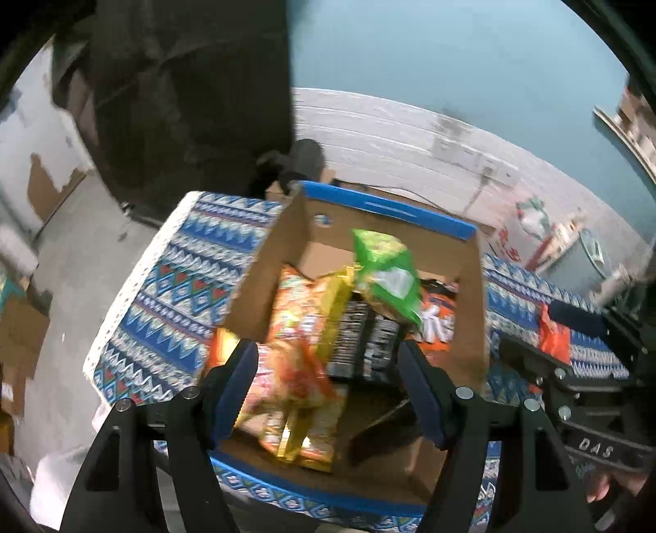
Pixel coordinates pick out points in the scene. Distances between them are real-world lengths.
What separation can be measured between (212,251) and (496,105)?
2.825 feet

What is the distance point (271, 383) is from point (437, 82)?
0.837 metres

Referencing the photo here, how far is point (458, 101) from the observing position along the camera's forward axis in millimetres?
553

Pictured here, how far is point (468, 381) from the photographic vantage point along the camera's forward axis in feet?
0.624

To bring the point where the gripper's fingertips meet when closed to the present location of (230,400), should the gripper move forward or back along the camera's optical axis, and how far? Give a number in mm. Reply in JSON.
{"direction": "back", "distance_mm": 52}

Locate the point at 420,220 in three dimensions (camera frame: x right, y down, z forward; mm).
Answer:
(112, -67, 281)

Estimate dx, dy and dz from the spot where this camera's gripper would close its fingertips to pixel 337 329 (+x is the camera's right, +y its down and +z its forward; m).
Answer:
(0.012, 0.019, 0.121)

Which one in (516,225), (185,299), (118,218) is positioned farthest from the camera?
(118,218)

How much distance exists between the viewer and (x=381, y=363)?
21.1 centimetres

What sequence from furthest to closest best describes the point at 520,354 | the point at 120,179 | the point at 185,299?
the point at 120,179 > the point at 185,299 > the point at 520,354

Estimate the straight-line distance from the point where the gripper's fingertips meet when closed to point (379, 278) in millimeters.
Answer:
86

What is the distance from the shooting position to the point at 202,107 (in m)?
0.396

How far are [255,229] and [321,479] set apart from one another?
35.7cm

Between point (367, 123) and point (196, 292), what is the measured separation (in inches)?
29.58

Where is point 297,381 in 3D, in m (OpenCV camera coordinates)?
(-0.023, 0.082, 0.184)

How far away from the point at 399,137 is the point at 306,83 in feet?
1.207

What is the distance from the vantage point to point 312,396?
18.8 centimetres

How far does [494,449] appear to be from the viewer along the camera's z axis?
0.206 meters

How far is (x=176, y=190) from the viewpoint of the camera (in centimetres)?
54.6

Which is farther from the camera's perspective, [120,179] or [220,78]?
[120,179]

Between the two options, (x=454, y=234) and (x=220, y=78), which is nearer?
(x=454, y=234)

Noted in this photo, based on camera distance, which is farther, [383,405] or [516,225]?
[516,225]

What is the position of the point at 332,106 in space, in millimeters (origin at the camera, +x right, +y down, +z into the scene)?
(20, -579, 717)

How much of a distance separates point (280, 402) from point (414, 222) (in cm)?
24.2

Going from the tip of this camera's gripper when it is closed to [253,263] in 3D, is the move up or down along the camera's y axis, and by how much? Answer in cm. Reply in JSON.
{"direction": "up", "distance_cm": 4.7}

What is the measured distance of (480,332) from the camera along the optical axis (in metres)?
0.199

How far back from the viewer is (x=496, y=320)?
0.976 ft
